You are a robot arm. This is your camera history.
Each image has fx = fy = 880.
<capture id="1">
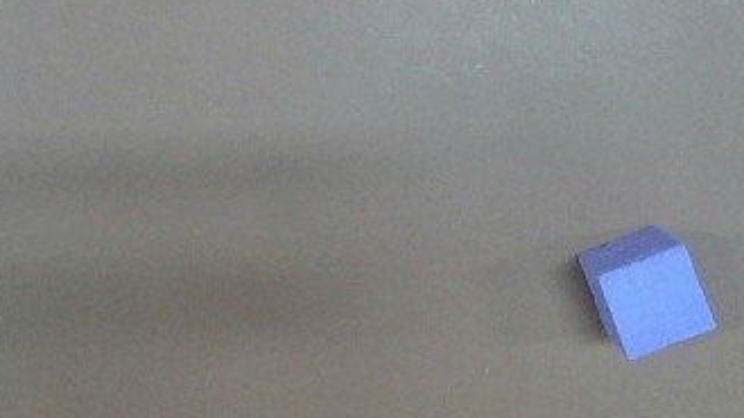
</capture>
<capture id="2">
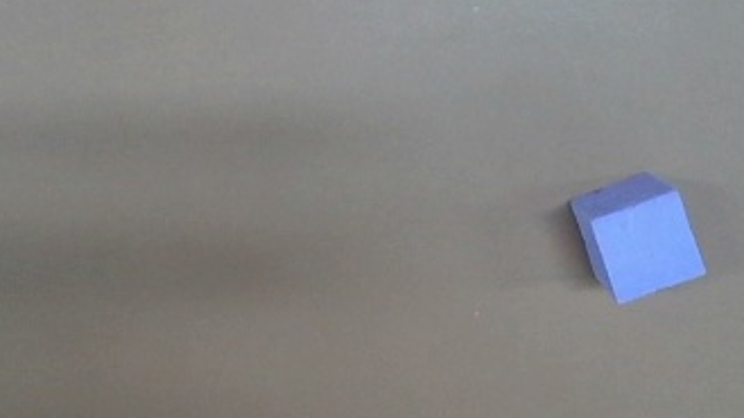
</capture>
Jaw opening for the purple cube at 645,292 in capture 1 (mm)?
65
